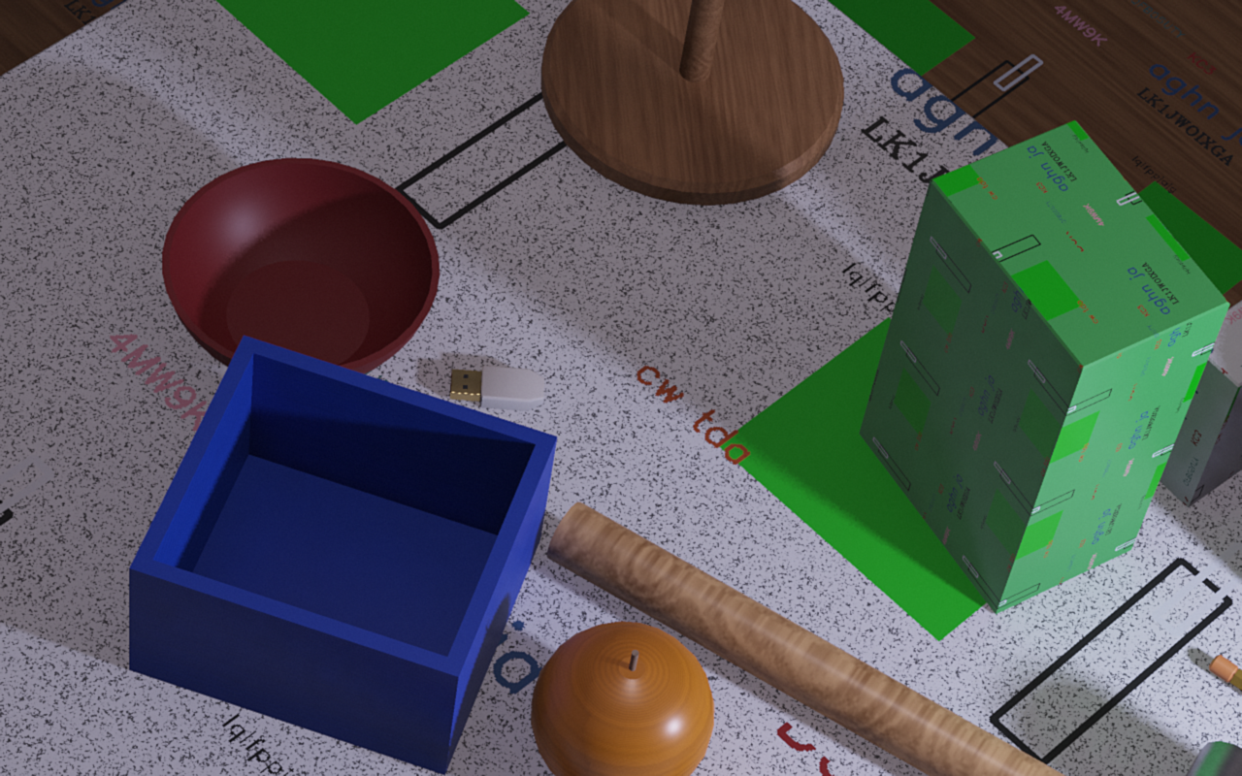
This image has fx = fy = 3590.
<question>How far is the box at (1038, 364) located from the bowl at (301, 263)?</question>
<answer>approx. 32 cm</answer>
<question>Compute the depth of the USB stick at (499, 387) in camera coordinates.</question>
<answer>approx. 141 cm</answer>
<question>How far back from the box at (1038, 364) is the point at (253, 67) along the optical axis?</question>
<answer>approx. 23 cm</answer>
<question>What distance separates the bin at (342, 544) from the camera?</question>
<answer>approx. 136 cm</answer>
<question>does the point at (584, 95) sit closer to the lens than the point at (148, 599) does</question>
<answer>no</answer>
